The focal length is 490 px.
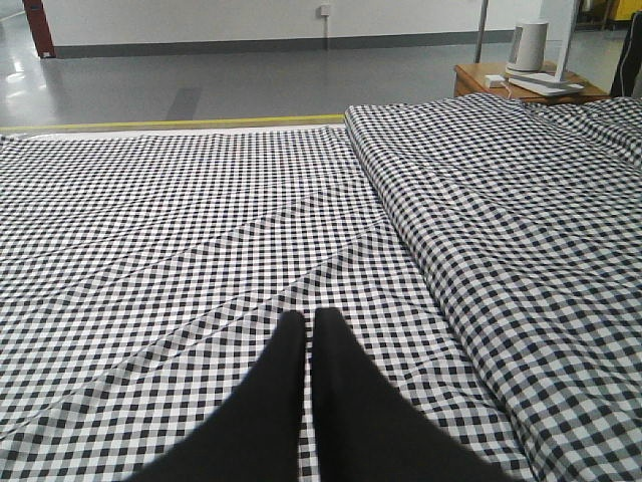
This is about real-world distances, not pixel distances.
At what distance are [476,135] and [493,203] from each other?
34.1 cm

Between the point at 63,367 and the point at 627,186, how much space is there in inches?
38.74

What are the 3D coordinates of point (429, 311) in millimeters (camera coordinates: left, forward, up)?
(-183, 769, -141)

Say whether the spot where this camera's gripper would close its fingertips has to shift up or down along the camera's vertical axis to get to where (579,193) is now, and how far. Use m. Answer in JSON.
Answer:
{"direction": "up", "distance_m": 0.080}

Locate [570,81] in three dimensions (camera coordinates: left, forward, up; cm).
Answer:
(-91.3, 176.2, 49.2)

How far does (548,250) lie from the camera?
76.4 centimetres

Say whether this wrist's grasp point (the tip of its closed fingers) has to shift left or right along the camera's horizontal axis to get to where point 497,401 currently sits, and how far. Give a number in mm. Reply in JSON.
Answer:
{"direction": "right", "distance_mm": 226}

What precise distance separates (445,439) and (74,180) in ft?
4.248

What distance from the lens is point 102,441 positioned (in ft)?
1.917

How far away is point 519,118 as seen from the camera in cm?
122.2

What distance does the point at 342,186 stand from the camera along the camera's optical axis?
114.4 centimetres

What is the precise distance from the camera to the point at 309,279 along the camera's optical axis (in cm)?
83.8

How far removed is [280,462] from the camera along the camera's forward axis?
0.200ft

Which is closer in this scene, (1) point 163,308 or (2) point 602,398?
(2) point 602,398

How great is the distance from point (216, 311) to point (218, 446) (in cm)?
73.0

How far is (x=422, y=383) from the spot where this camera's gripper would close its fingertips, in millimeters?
576

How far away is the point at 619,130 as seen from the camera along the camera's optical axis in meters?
1.229

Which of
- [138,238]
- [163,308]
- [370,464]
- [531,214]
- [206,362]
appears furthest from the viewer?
[138,238]

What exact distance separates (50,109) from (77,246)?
115.27 inches

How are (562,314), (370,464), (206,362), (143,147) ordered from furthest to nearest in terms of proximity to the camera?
(143,147) > (206,362) > (562,314) > (370,464)

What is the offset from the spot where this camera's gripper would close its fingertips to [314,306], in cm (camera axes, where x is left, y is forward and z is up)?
(-0.5, 66.8, -10.7)

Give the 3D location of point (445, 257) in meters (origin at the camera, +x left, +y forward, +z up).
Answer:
(-0.209, 0.772, -0.057)

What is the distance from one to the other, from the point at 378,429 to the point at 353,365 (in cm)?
2.0

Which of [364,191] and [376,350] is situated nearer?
[376,350]

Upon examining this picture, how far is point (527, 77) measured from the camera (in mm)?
1811

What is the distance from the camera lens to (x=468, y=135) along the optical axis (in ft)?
3.856

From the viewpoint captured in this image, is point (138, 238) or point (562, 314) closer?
point (562, 314)
